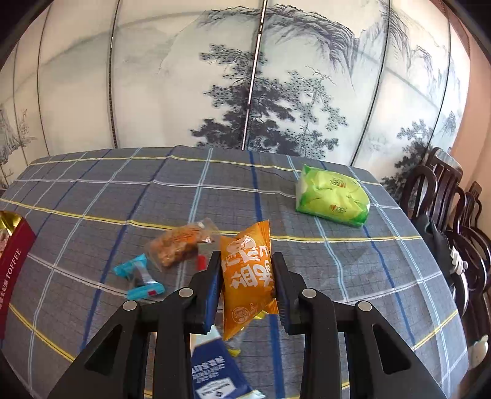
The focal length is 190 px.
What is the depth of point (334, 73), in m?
0.469
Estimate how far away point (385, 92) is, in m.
0.507
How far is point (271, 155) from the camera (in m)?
0.487
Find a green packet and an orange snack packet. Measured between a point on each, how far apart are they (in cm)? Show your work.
Green packet: at (328, 194), depth: about 29.3 cm
Orange snack packet: at (246, 252), depth: about 10.3 cm
Gap in the image plane: about 14.4 cm
Depth gap = 29.3 - 10.3 = 19.0 cm
Total distance = sqrt(gap in the image plane^2 + depth gap^2) = sqrt(14.4^2 + 19.0^2) = 23.8 cm
